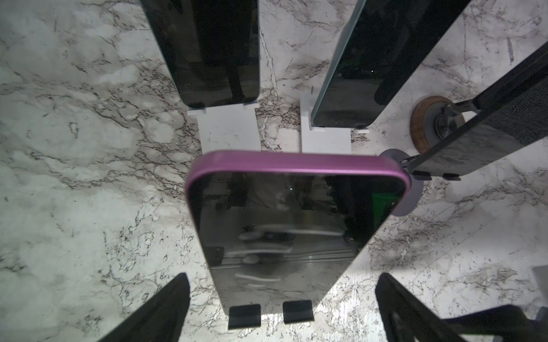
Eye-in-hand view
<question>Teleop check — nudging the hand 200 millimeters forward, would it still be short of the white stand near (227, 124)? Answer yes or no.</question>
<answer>No</answer>
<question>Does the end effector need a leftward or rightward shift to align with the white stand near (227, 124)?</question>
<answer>Left</answer>
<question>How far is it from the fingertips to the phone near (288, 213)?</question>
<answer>About 50 millimeters</answer>
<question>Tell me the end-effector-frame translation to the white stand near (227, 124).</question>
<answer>Left: 60 millimeters, up: 38 millimeters, forward: 155 millimeters</answer>
